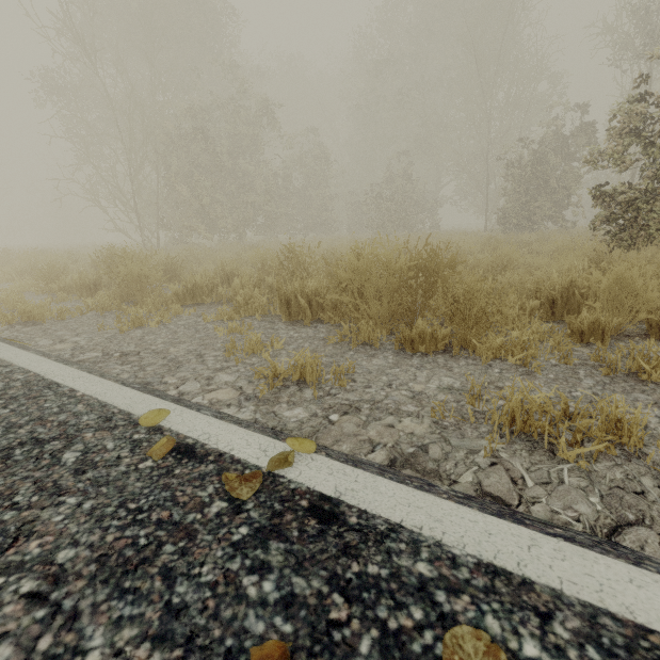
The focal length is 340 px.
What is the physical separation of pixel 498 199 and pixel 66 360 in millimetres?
18996

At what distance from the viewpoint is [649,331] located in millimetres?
2643

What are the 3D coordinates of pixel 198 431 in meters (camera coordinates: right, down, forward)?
(-0.53, 0.41, 1.37)

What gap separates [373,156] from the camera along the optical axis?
2677cm

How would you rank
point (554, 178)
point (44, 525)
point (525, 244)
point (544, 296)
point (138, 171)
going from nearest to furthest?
point (44, 525), point (544, 296), point (525, 244), point (138, 171), point (554, 178)

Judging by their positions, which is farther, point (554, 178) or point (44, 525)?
point (554, 178)

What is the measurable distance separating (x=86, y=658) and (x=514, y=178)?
15720 mm

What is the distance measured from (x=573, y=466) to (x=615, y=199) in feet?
19.6

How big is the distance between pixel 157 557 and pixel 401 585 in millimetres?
570

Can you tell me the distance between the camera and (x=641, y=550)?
0.92 meters

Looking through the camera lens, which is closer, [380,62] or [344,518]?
[344,518]

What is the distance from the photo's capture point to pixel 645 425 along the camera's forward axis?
1.55 meters

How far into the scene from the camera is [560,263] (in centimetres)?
424

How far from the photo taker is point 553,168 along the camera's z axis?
1400 centimetres

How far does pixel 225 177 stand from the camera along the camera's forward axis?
1541cm

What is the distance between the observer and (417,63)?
21.0 m

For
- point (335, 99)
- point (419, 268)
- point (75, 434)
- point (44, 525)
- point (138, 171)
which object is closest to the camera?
point (44, 525)

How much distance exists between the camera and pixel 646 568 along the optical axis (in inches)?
30.9

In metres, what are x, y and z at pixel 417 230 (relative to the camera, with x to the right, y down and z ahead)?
(5.12, -5.82, 19.95)

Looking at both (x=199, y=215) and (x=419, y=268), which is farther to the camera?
(x=199, y=215)

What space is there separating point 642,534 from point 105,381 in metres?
2.36

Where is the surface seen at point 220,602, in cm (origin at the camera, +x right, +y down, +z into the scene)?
(-23, 56, 71)

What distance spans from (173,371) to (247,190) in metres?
15.0
